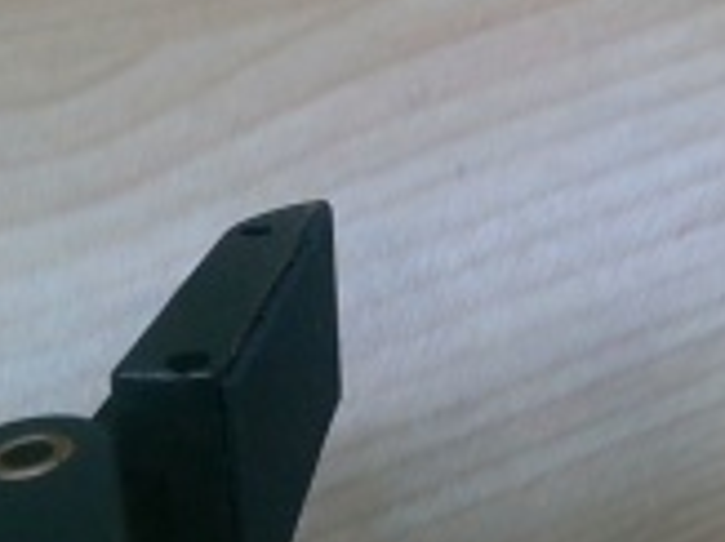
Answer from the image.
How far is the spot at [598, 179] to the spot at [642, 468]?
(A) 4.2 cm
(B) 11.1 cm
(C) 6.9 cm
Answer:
A
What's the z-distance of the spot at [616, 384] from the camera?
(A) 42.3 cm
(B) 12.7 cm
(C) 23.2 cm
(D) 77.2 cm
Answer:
B
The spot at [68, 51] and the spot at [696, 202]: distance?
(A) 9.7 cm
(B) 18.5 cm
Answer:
A
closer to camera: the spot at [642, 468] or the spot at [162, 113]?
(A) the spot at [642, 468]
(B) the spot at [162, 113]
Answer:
A
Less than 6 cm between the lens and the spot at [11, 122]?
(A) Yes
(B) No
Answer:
B
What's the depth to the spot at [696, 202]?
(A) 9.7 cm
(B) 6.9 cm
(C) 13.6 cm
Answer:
C
